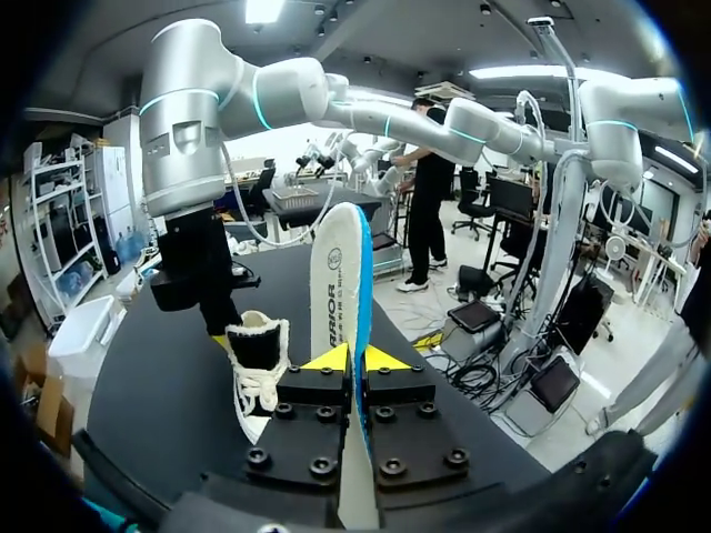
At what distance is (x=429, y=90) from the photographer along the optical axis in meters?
3.714

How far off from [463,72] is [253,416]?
17.428 ft

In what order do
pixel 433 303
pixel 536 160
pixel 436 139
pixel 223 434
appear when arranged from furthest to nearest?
pixel 433 303 → pixel 536 160 → pixel 436 139 → pixel 223 434

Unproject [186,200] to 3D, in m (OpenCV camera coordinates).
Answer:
(-0.160, -0.057, 0.171)

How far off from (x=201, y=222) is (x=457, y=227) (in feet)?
12.472

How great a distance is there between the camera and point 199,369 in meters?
0.317

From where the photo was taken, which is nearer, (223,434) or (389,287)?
(223,434)

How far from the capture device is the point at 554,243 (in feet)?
2.086

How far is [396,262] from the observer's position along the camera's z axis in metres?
2.136

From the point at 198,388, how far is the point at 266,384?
17.0 cm

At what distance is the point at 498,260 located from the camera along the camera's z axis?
7.985ft

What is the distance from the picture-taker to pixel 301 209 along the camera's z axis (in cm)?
139.1

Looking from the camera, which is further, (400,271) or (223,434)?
(400,271)

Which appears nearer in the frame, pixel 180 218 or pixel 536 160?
pixel 180 218

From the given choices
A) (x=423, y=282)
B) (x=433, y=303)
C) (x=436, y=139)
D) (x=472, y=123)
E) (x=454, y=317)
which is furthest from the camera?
(x=423, y=282)

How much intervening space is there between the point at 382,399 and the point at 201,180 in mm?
228

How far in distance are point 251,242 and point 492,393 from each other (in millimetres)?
1613

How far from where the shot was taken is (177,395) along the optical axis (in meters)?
0.254

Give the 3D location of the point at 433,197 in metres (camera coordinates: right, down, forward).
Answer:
(0.597, -0.503, 1.735)

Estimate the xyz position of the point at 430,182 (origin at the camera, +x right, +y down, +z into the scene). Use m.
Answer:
(0.561, -0.606, 1.686)

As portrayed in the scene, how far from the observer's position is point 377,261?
2038 millimetres

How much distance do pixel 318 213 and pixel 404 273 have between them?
1190mm

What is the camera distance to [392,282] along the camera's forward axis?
2.148m
